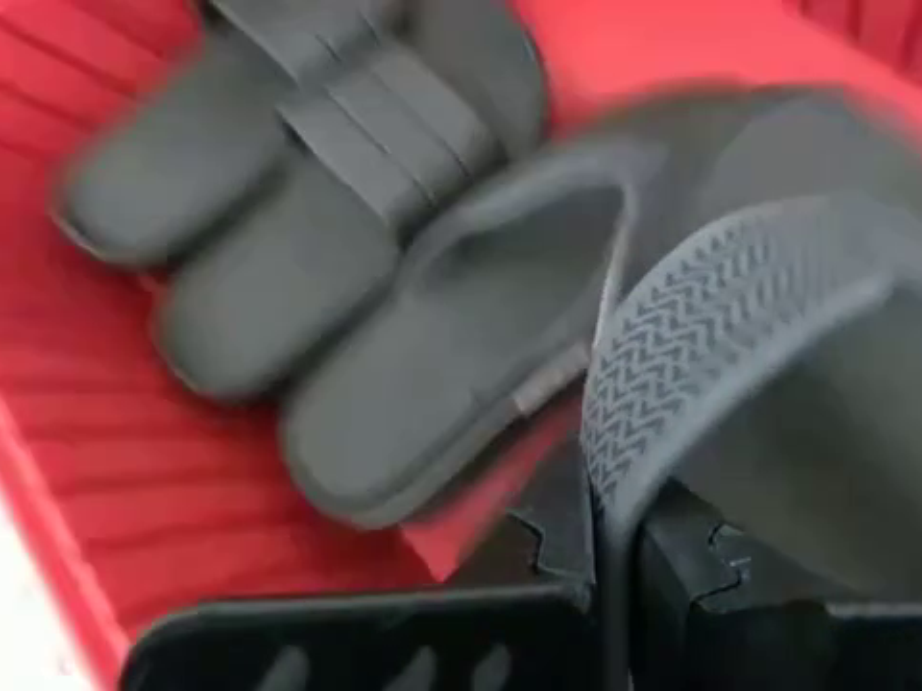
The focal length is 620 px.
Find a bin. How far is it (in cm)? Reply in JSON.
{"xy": [166, 521], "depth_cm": 26.1}
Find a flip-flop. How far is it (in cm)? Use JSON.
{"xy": [402, 137], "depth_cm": 31.0}
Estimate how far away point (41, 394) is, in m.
0.270
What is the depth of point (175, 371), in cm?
33.5
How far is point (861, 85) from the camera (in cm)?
33.2
